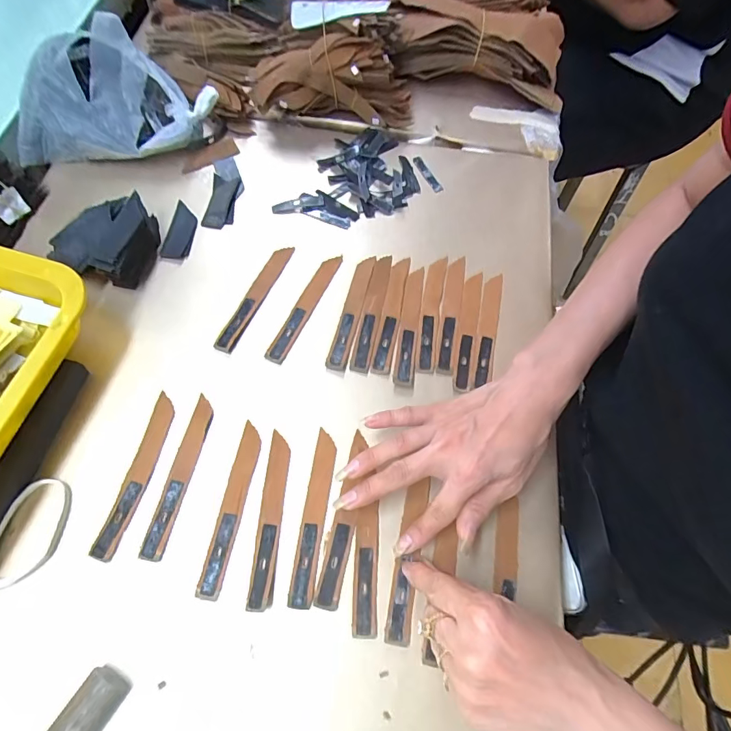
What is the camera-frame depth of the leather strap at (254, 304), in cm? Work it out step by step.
Opposite edges: (286, 247), (221, 351)
Real span across the view ~ 11.4 cm
Span in pixels = sqrt((286 - 221)**2 + (351 - 247)**2) = 123 px
Focal length ~ 430 px
Depth = focal length * real span / span in pixels = 430 * 11.4 / 123 = 39.9 cm
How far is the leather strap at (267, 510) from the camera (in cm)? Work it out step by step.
Opposite edges: (283, 438), (257, 612)
Real span across the view ~ 13.1 cm
Span in pixels = sqrt((283 - 257)**2 + (612 - 438)**2) = 176 px
Depth = focal length * real span / span in pixels = 430 * 13.1 / 176 = 32.0 cm
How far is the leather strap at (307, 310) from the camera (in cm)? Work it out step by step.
Opposite edges: (335, 257), (271, 362)
Real span across the view ~ 11.4 cm
Span in pixels = sqrt((335 - 271)**2 + (362 - 257)**2) = 123 px
Depth = focal length * real span / span in pixels = 430 * 11.4 / 123 = 39.9 cm
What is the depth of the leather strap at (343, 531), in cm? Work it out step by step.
Opposite edges: (361, 434), (323, 610)
Real span across the view ~ 13.4 cm
Span in pixels = sqrt((361 - 323)**2 + (610 - 434)**2) = 180 px
Depth = focal length * real span / span in pixels = 430 * 13.4 / 180 = 32.0 cm
